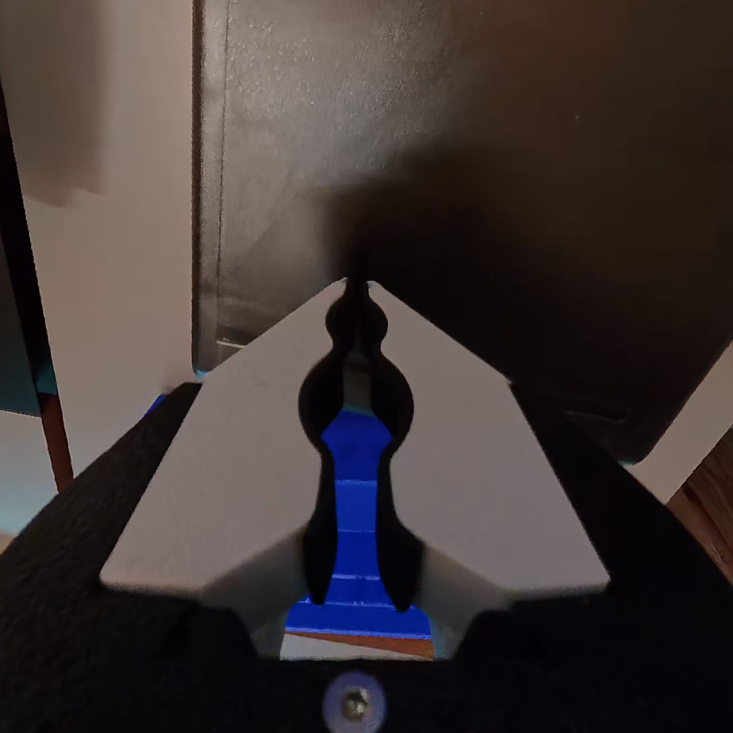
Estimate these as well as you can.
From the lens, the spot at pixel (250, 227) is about 0.14 meters away.
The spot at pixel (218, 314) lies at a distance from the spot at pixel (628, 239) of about 0.12 meters.
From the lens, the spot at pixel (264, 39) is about 0.11 meters away.
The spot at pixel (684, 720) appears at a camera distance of 0.05 meters.
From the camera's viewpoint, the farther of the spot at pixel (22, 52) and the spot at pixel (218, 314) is the spot at pixel (22, 52).
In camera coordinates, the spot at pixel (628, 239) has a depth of 0.14 meters.
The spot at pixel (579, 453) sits 0.08 meters from the camera.
